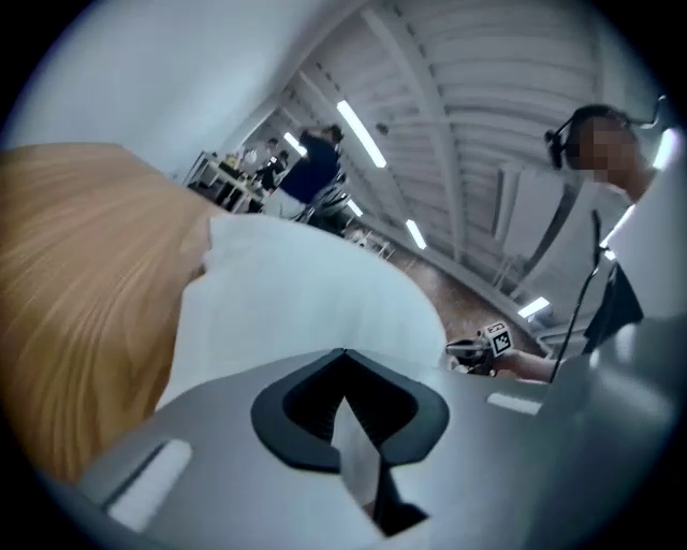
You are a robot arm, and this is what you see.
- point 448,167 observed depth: 176.9 cm
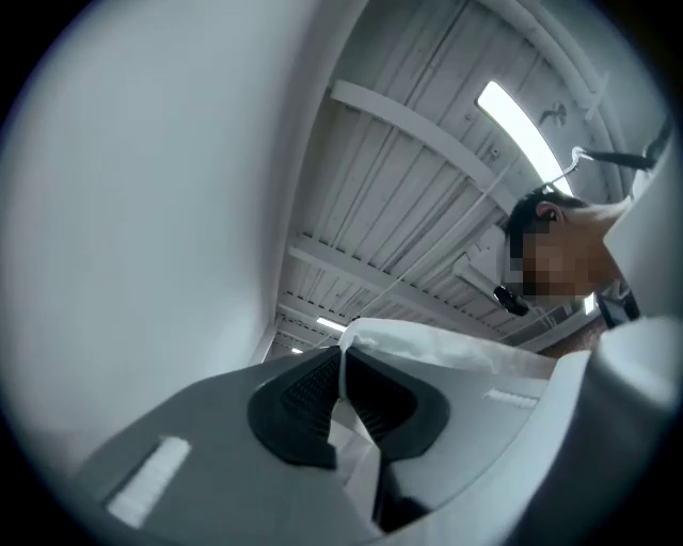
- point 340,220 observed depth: 192.4 cm
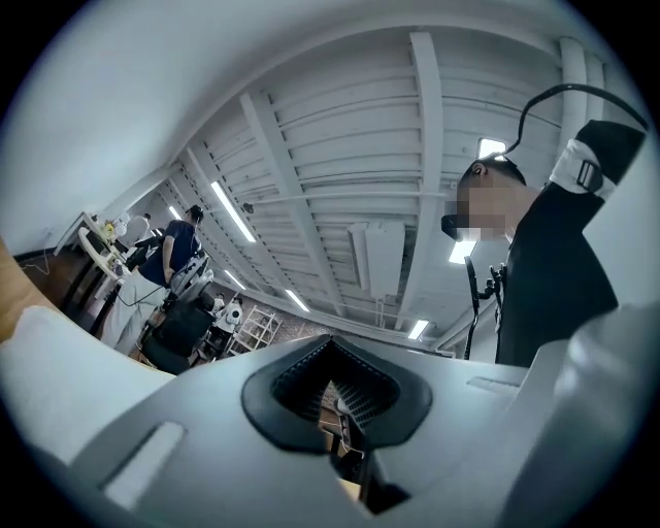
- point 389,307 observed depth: 376.4 cm
